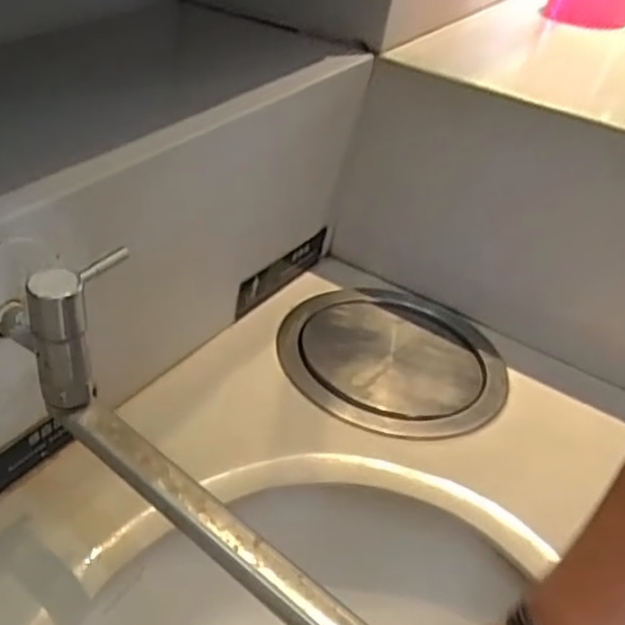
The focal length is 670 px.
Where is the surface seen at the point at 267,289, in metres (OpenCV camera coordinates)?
(-0.045, -0.019, 0.657)

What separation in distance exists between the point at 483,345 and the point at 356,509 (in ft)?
0.764

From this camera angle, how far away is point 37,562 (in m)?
0.396

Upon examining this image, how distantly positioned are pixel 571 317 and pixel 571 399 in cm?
7.7

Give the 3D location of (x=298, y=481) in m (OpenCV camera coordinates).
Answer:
(-0.010, 0.129, 0.505)

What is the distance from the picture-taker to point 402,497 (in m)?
0.511

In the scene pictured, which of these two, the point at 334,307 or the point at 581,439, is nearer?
the point at 581,439

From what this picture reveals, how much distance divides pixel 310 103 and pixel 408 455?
0.956 ft

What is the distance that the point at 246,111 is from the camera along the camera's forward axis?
0.508 m

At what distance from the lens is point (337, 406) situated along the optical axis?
0.560 metres

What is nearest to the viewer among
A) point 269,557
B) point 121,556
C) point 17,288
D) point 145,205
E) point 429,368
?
point 269,557

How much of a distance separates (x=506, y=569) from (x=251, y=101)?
37.8 centimetres

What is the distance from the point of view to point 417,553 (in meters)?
0.496

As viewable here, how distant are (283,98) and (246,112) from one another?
48mm

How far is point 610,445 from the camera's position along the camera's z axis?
59.5 centimetres

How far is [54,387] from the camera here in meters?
0.347

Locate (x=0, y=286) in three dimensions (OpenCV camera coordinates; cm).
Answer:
(-16.9, -1.5, 34.8)

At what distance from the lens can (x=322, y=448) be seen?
53.0 cm

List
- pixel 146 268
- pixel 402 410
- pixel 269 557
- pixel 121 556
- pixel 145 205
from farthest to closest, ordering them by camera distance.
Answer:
1. pixel 402 410
2. pixel 146 268
3. pixel 145 205
4. pixel 121 556
5. pixel 269 557

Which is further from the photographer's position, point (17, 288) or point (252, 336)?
point (252, 336)

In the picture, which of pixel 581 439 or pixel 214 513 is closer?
pixel 214 513

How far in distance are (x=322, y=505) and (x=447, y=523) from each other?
9.0 cm

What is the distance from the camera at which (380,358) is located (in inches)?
24.52
